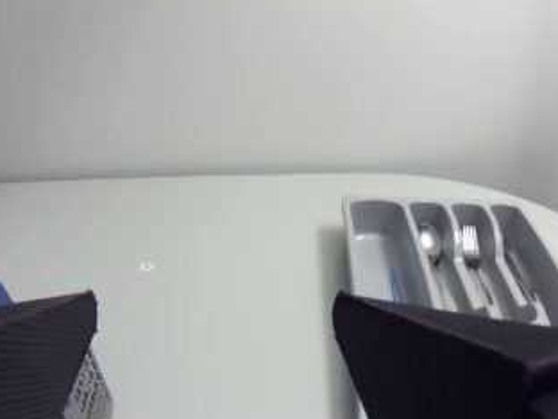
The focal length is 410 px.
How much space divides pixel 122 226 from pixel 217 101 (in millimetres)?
270

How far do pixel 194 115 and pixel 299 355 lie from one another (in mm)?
466

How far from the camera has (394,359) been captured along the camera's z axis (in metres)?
0.087

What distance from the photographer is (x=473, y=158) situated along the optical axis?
0.773 m

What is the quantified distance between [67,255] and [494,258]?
0.595 metres

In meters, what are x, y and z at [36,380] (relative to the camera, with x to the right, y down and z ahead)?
(-0.051, 0.038, 0.071)

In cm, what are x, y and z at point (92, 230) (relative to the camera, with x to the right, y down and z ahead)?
(-28.6, 3.3, 58.1)

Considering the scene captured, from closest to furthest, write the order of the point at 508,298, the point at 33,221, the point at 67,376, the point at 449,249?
the point at 67,376 → the point at 508,298 → the point at 449,249 → the point at 33,221

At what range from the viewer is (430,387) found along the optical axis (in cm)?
7.3

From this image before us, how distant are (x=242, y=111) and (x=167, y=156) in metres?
0.166

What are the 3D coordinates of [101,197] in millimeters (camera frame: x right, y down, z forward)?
(-313, -20, 671)

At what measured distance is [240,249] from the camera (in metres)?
0.549

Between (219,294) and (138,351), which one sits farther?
(219,294)

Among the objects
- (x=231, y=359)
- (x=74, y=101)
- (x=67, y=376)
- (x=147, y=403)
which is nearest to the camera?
(x=67, y=376)

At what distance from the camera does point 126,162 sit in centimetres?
73.3

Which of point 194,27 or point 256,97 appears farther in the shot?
point 256,97

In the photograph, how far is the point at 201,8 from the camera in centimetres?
59.6

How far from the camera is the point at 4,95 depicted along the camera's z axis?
2.084 feet

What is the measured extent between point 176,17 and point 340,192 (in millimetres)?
404

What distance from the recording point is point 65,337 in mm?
86

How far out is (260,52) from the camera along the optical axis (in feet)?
2.115

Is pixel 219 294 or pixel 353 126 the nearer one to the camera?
pixel 219 294

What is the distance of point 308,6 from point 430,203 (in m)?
0.363
